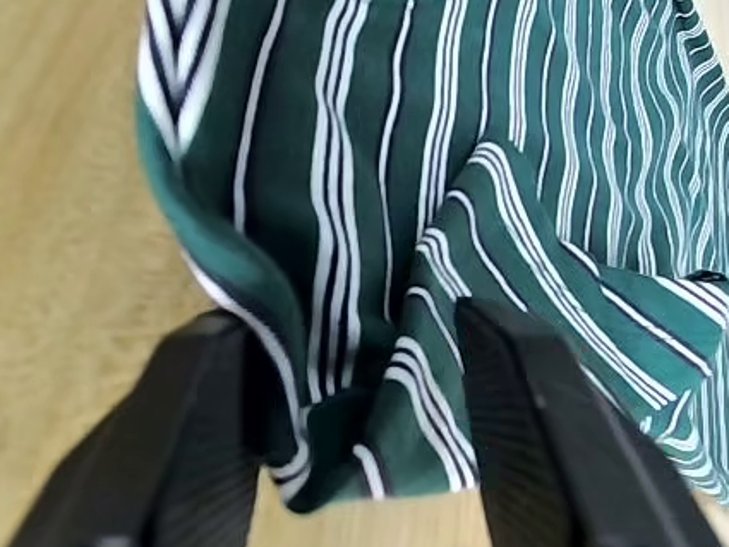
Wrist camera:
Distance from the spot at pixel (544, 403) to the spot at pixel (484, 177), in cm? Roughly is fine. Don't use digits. eleven centimetres
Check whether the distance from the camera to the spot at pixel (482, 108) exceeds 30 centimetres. no
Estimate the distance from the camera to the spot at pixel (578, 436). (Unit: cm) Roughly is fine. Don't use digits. six centimetres
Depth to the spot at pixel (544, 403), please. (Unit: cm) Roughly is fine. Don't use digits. seven centimetres
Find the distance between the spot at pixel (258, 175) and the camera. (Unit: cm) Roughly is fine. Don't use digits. eleven centimetres
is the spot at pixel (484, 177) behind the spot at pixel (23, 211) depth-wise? yes
